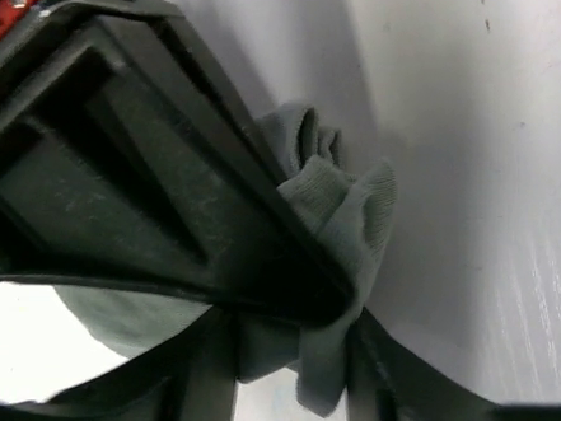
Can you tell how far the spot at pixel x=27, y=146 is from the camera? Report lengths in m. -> 0.107 m
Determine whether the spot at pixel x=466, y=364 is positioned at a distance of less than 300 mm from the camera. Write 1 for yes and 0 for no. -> 1
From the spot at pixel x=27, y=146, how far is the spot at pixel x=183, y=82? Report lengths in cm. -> 3.5 cm
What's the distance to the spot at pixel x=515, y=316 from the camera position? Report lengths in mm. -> 135 mm
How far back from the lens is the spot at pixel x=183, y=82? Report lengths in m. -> 0.106 m
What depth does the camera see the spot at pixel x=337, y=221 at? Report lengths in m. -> 0.126 m
